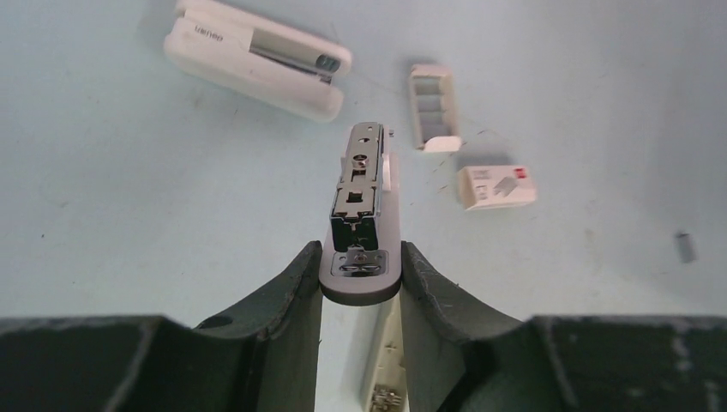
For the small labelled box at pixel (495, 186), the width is 3 centimeters.
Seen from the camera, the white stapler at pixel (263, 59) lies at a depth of 21 centimeters.
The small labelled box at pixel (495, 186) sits 27 centimeters from the camera.
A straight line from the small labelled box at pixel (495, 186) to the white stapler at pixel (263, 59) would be 18 centimeters long.
